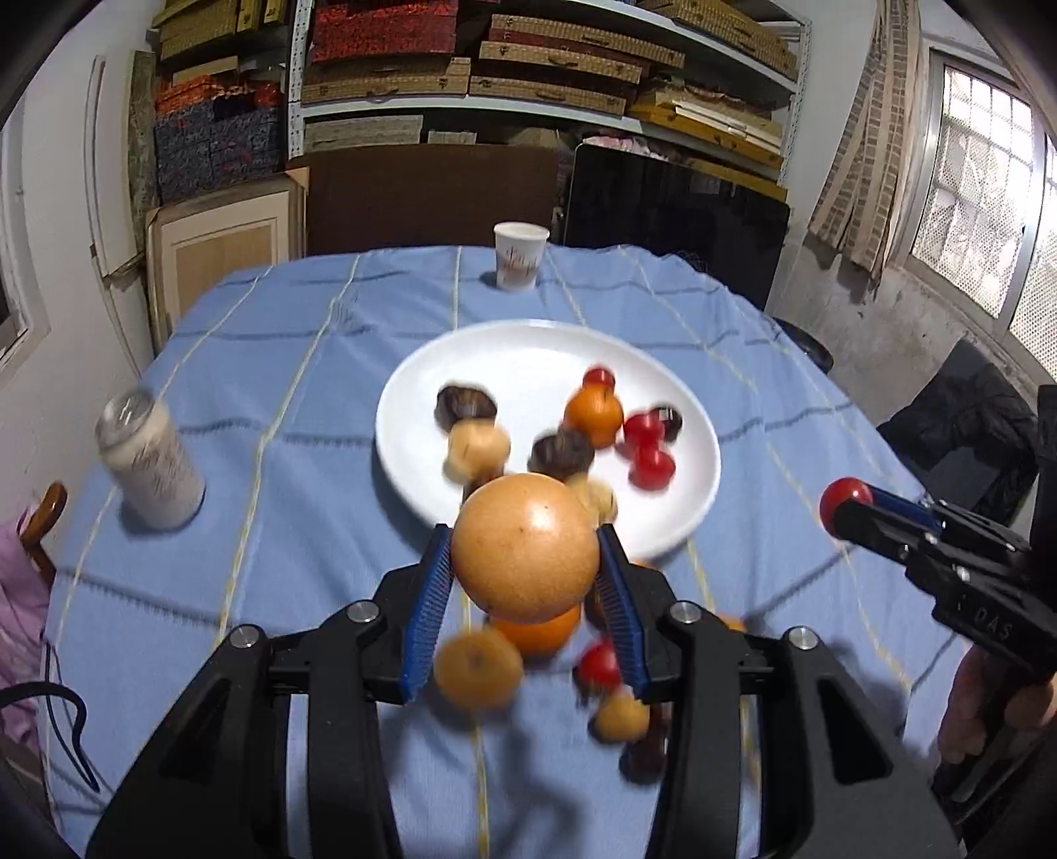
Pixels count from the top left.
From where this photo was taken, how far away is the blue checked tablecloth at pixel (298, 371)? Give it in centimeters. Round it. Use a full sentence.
The range from the camera to the blue checked tablecloth at pixel (298, 371) is 35 cm.
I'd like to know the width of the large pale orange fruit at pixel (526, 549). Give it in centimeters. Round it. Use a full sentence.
A gripper closing on the large pale orange fruit at pixel (526, 549) needs an opening of about 4 cm.
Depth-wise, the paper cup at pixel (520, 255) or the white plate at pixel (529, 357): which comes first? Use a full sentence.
Looking at the paper cup at pixel (520, 255) and the white plate at pixel (529, 357), the camera sits closer to the white plate.
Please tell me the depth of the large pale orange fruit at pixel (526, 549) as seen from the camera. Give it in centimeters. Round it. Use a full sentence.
The estimated depth of the large pale orange fruit at pixel (526, 549) from the camera is 10 cm.
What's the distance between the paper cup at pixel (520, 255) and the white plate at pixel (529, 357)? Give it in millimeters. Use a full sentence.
Measured in 3D, the distance from the paper cup at pixel (520, 255) to the white plate at pixel (529, 357) is 194 mm.
